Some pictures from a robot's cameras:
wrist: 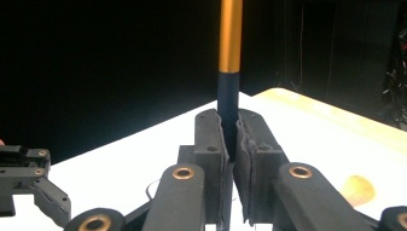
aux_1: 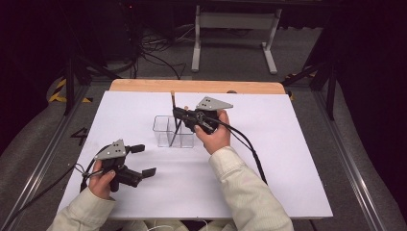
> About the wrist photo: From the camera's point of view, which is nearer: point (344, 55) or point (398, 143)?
Point (398, 143)
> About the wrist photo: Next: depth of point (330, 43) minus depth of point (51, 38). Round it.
Around 0.7m
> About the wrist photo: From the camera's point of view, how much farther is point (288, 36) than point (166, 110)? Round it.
Around 0.3m
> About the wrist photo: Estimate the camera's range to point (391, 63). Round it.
Around 1.4m
